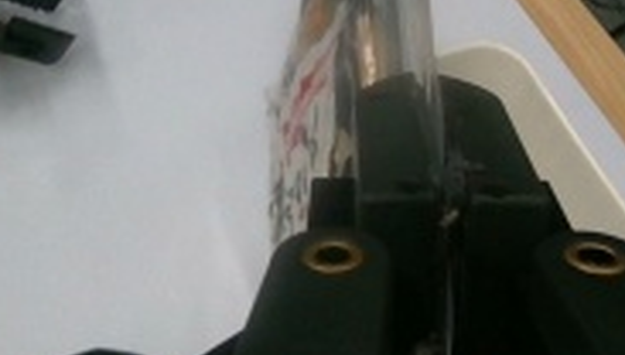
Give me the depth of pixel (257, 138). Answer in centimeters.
I'd say 45.1 centimeters.
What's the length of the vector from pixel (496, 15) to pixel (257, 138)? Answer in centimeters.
The distance is about 19.9 centimeters.
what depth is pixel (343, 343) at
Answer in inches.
Depth: 2.5 inches.
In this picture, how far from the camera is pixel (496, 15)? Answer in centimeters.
Pixel (496, 15) sits about 51.6 centimeters away.
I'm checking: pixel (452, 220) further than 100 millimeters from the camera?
no
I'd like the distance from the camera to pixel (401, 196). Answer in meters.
0.081 meters, roughly.
